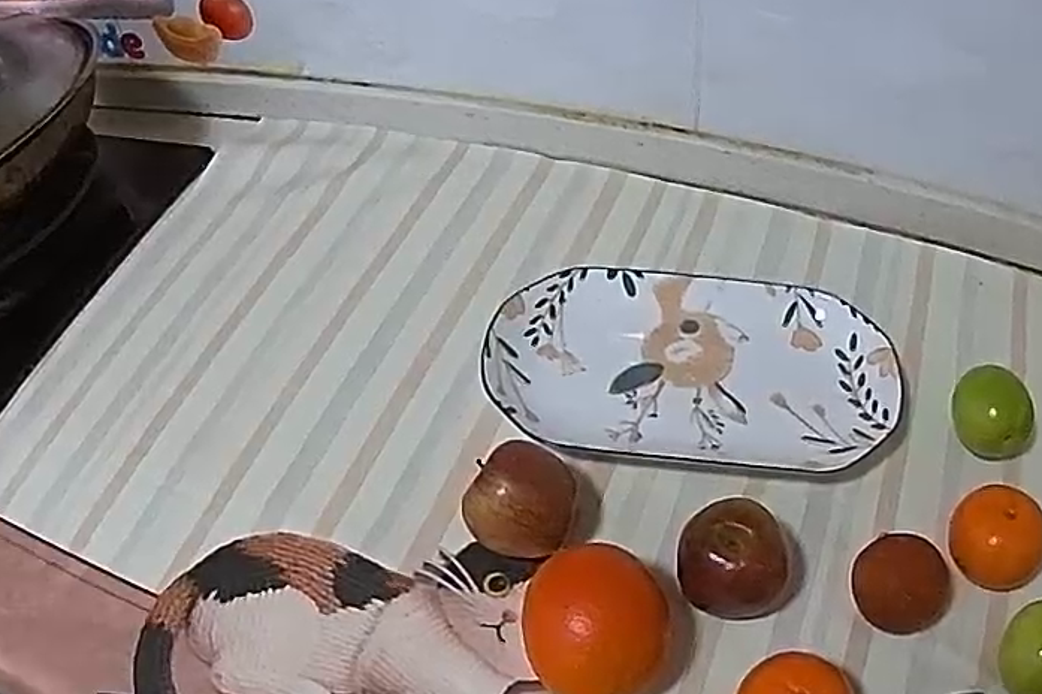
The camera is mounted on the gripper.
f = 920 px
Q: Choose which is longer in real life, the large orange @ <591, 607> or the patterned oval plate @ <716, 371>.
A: The patterned oval plate.
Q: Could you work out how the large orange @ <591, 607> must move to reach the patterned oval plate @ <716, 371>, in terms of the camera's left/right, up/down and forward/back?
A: 95 mm right, 128 mm up and 160 mm forward.
